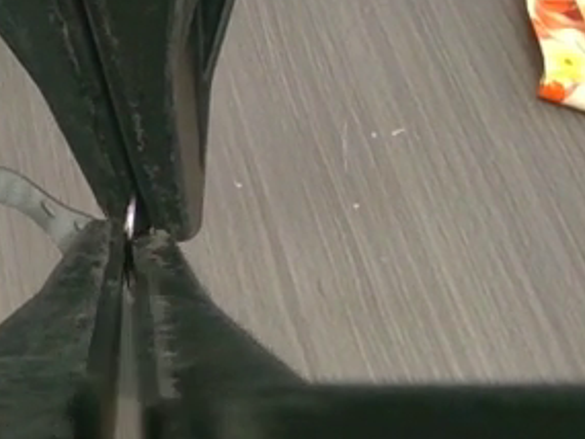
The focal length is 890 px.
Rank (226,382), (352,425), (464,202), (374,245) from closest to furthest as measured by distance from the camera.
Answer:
(352,425)
(226,382)
(374,245)
(464,202)

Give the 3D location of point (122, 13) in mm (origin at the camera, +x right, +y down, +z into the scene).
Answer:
(-23, -28, 117)

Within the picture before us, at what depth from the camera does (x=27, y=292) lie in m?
0.462

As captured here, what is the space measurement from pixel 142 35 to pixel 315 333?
1.299ft

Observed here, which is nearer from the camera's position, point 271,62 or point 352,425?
point 352,425

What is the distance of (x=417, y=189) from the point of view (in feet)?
1.881

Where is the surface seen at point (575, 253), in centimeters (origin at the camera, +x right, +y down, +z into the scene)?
(17.1, 1.9, 58.7)

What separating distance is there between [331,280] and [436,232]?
7.9 cm

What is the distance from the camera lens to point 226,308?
0.495m

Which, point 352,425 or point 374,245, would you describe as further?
point 374,245

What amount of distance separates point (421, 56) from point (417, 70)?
1.4 centimetres

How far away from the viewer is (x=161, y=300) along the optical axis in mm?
107

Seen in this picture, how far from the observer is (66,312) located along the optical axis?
0.102 metres

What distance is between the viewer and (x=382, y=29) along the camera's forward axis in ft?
2.059

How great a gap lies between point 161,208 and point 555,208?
1.600 ft

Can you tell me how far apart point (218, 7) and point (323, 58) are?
449mm

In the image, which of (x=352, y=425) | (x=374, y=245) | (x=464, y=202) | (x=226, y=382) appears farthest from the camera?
(x=464, y=202)

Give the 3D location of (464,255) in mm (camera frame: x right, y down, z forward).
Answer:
(100, 20, 561)

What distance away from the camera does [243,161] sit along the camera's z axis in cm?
54.3

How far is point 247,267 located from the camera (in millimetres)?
510

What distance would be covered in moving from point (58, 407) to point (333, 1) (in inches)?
22.88

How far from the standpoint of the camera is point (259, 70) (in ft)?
1.897
